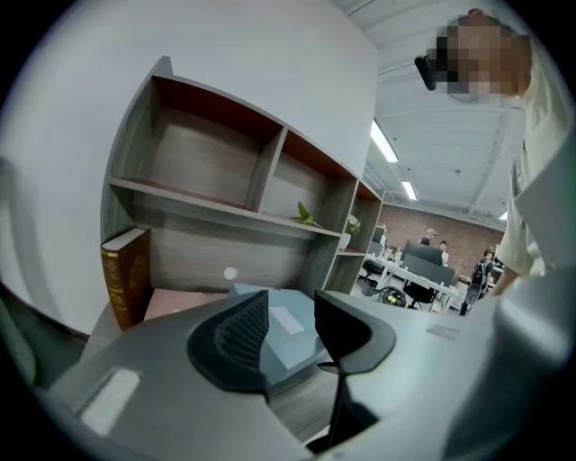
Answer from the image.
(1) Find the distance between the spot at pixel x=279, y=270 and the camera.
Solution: In camera coordinates, the spot at pixel x=279, y=270 has a depth of 526 mm.
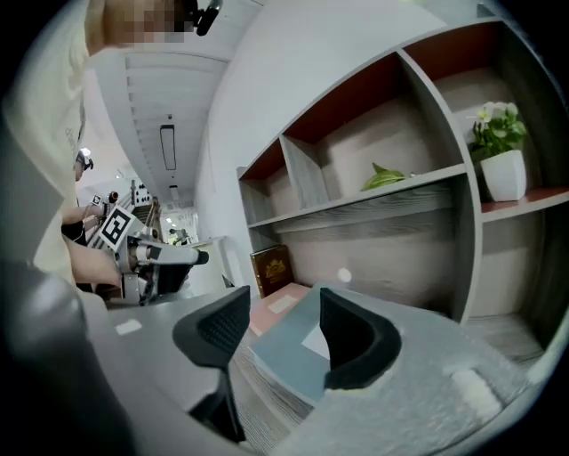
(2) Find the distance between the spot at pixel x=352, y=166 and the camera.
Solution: In camera coordinates, the spot at pixel x=352, y=166 has a depth of 317 mm.
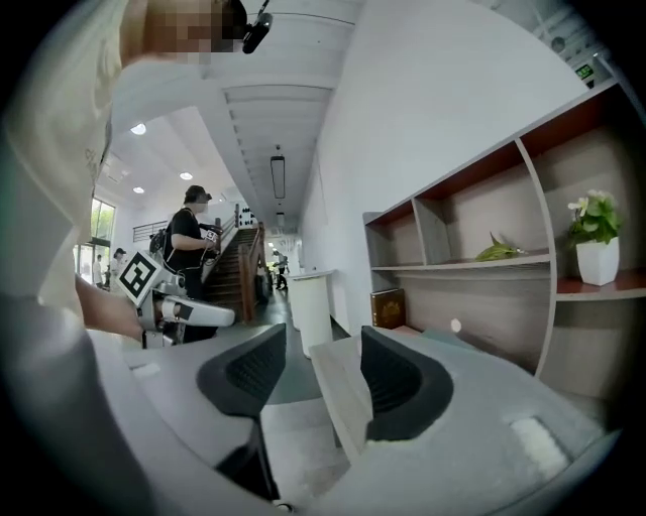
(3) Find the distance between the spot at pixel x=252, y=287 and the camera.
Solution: In camera coordinates, the spot at pixel x=252, y=287 has a depth of 2603 mm.
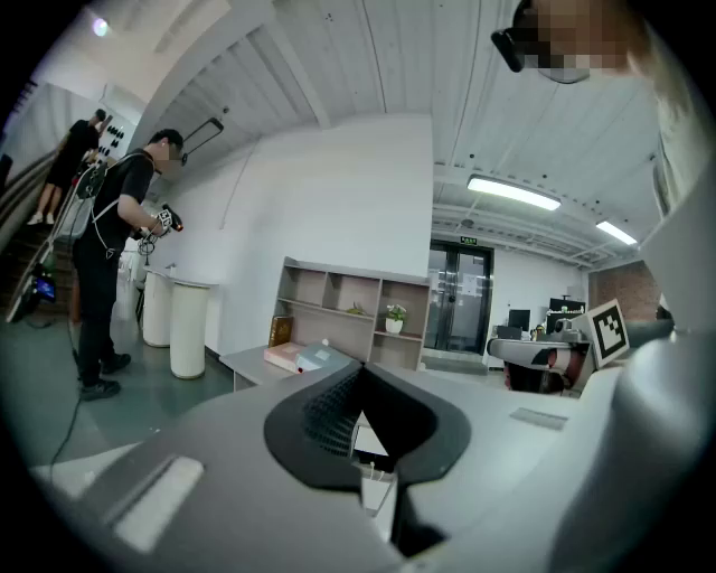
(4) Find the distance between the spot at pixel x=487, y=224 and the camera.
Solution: In camera coordinates, the spot at pixel x=487, y=224 has a depth of 2568 mm.
